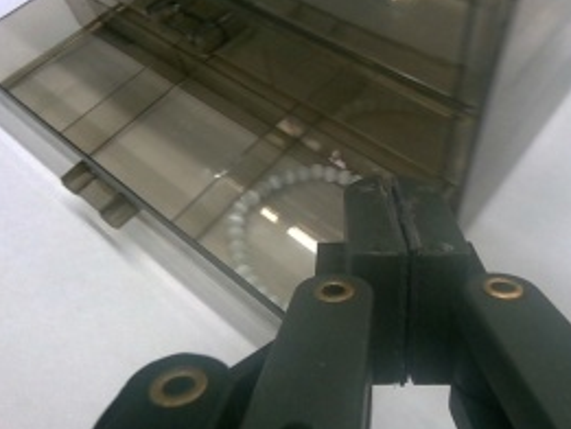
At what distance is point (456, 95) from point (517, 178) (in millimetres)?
88

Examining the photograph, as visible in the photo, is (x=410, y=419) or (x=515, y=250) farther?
(x=515, y=250)

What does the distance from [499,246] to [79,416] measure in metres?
0.154

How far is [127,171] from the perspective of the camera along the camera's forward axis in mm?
215

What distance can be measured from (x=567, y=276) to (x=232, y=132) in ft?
0.486

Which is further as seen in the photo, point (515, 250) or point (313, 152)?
point (313, 152)

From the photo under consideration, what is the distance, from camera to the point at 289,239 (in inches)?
7.19

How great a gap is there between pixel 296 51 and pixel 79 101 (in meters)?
0.137

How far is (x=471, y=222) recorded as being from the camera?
170 millimetres

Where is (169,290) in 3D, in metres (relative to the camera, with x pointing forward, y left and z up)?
(0.181, 0.041, -0.028)

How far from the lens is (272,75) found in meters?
0.173

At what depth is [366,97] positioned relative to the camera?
14.1 cm

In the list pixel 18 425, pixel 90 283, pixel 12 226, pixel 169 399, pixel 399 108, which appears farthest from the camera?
pixel 12 226

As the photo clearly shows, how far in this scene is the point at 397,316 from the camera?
79 millimetres

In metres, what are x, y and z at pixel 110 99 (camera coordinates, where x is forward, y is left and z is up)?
(0.242, 0.082, 0.055)

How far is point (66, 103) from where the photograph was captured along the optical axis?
9.62 inches

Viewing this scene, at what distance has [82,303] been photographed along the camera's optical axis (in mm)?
185
